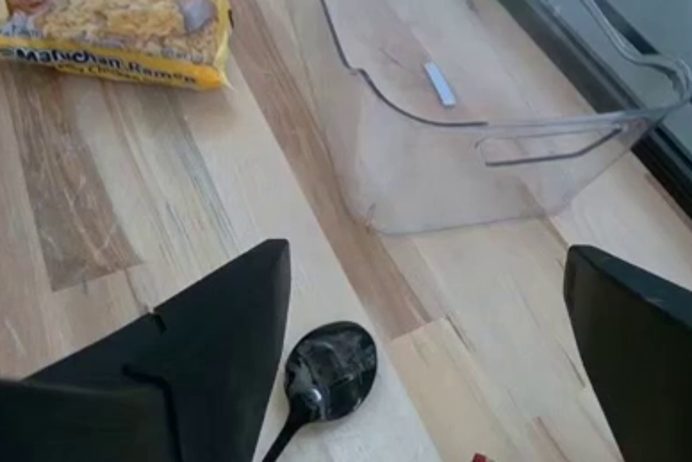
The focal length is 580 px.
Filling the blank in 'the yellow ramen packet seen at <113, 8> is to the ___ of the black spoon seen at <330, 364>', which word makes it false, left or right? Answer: Right
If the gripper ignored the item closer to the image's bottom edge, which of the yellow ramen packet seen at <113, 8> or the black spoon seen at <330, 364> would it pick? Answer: The yellow ramen packet
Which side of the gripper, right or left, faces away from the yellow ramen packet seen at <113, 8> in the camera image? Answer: Right
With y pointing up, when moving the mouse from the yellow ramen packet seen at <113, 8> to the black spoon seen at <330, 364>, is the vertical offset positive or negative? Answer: Negative
